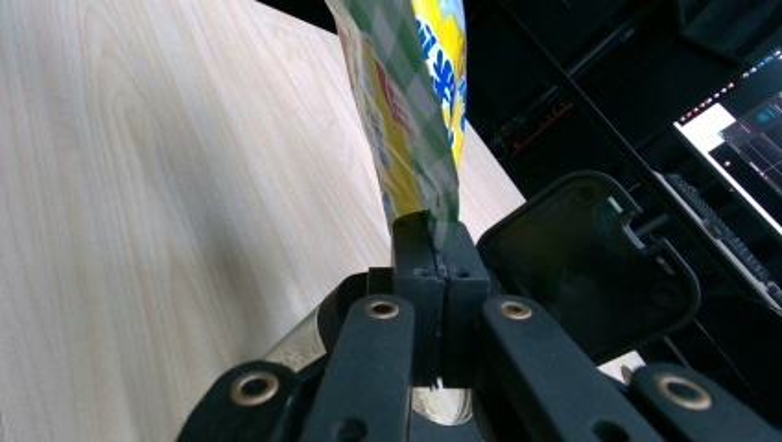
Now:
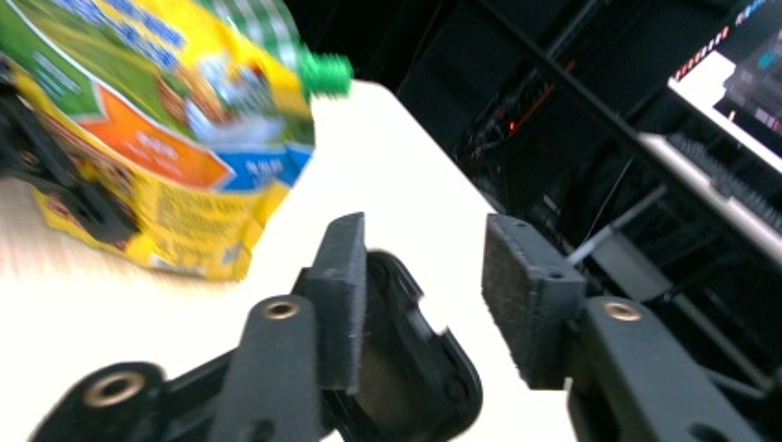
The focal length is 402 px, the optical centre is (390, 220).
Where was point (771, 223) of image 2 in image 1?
[751, 267]
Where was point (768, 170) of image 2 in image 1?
[756, 216]
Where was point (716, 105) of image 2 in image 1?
[711, 153]
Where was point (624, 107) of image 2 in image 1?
[631, 140]
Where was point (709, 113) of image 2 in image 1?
[707, 157]
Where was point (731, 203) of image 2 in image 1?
[721, 244]
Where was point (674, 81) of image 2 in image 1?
[678, 124]
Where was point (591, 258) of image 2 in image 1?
hidden
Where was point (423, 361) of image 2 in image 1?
[632, 269]
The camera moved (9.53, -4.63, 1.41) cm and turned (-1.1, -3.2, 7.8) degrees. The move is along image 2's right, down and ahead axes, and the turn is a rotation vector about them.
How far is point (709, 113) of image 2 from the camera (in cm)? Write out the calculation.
Match in image 1: (707, 157)
Lens distortion: small
With the camera's turn undone = (707, 157) rotated by (1.1, 3.2, -7.8) degrees = (734, 100)
Parallax in x = 734 - 709 = 25 px
Pixels from centre = 734 - 390 = 344 px
Depth = (focal length * move right - pixels from centre * move ahead) / parallax = (402 * 9.53 - 344 * 1.41) / 25 = (3831.06 - 485.04) / 25 = 3346.02 / 25 = 133.8 cm
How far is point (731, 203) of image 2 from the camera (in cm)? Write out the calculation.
Match in image 1: (721, 244)
Lens distortion: small
With the camera's turn undone = (721, 244) rotated by (1.1, 3.2, -7.8) degrees = (760, 188)
Parallax in x = 760 - 731 = 29 px
Pixels from centre = 760 - 390 = 370 px
Depth = (focal length * move right - pixels from centre * move ahead) / parallax = (402 * 9.53 - 370 * 1.41) / 29 = (3831.06 - 521.7) / 29 = 3309.36 / 29 = 114.1 cm
